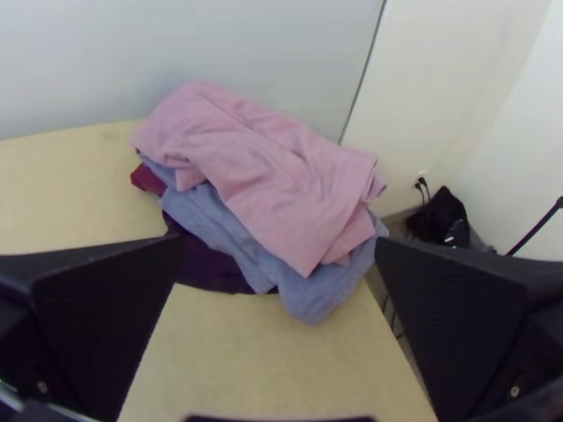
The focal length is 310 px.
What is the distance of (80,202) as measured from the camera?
0.371m

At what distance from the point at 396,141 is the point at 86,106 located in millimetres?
932

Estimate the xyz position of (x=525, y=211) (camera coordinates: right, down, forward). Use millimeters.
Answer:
(1214, 53, 1174)

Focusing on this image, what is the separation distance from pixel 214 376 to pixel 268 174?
8.63 inches

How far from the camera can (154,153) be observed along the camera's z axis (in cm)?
32.7

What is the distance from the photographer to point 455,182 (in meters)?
1.528

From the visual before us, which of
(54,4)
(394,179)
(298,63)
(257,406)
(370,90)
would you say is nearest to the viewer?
(257,406)

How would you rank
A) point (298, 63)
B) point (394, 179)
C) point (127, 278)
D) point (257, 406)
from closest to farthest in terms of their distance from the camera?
point (127, 278) → point (257, 406) → point (298, 63) → point (394, 179)

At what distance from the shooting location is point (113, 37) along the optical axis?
0.416 meters

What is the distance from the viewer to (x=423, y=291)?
3.04 inches

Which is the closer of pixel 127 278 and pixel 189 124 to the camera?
pixel 127 278

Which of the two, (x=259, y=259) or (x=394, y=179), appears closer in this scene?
(x=259, y=259)

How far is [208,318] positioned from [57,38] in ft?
1.690

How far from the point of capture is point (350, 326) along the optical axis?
1.105 ft

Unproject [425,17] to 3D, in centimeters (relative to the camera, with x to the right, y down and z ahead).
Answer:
(37.7, -48.6, 61.1)

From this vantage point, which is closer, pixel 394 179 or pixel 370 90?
pixel 370 90

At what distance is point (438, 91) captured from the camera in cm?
86.3

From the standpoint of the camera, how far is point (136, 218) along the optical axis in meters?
0.378

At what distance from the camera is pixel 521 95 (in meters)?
1.020

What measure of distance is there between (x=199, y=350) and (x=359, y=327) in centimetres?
18.1

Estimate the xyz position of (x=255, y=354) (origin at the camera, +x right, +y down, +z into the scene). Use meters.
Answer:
(-0.027, 0.155, 0.302)

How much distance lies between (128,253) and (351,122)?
83.5cm

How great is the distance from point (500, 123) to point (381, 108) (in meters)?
0.856
